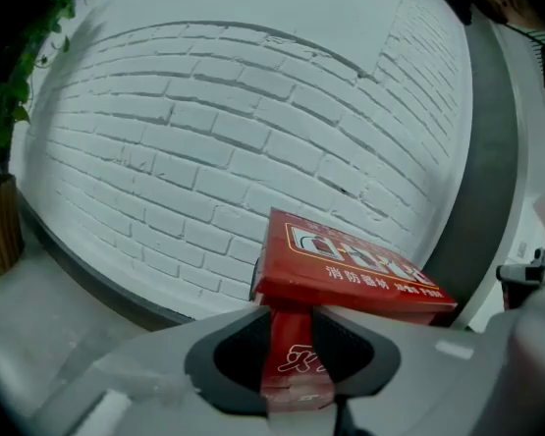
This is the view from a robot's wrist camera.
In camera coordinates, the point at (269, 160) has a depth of 303 millimetres.
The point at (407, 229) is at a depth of 358 millimetres.
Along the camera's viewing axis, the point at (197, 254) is 357 millimetres out.
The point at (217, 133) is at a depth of 283 millimetres.
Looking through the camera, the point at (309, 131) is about 287 millimetres away.
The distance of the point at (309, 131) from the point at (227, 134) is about 172 millimetres.
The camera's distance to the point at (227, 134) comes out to 284 millimetres.
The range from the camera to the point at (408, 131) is 278 millimetres.
